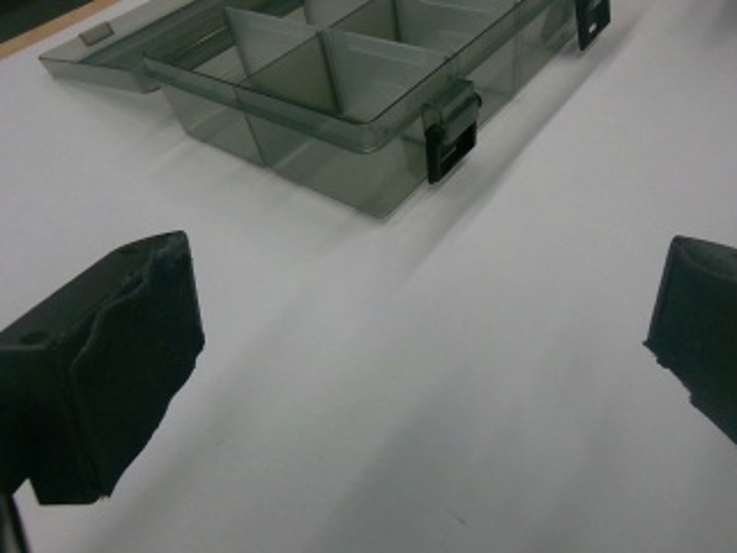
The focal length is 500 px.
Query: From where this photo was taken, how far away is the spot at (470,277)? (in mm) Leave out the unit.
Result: 163
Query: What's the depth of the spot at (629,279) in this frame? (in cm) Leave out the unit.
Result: 15.3
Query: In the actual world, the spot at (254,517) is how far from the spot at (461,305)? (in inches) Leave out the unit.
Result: 3.3
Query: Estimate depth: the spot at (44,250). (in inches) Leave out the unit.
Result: 8.1
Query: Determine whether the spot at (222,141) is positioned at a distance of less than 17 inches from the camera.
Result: Yes
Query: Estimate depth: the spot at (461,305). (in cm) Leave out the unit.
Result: 15.6
